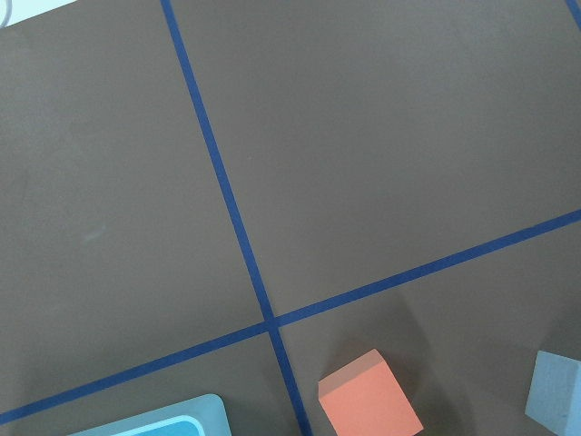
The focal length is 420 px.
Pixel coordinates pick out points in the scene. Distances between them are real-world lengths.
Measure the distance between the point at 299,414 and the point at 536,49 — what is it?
440 millimetres

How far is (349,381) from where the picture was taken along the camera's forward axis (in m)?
0.344

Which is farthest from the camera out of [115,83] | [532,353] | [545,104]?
[115,83]

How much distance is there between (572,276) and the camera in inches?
15.87

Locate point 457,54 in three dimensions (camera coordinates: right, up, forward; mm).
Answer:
(174, 173, 440)

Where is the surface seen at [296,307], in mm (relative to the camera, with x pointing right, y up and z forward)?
(6, -86, 413)

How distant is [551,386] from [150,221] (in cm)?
40.3

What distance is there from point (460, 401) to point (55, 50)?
55.4 centimetres

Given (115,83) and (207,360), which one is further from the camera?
(115,83)

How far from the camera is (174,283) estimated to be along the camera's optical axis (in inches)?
16.64

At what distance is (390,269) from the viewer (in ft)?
1.355

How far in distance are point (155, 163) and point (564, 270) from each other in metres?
0.420

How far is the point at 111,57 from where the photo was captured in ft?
1.507

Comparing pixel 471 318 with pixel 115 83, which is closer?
pixel 471 318

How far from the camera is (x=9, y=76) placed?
463 mm

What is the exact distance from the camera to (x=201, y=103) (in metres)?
0.447

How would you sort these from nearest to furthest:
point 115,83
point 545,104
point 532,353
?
1. point 532,353
2. point 545,104
3. point 115,83

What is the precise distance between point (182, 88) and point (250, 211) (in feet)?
0.501

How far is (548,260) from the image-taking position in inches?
15.99

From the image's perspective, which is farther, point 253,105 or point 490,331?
point 253,105

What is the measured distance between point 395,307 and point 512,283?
114mm

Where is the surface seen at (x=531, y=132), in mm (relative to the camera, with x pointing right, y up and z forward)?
(243, 88, 424)

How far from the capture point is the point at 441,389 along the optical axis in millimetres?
395
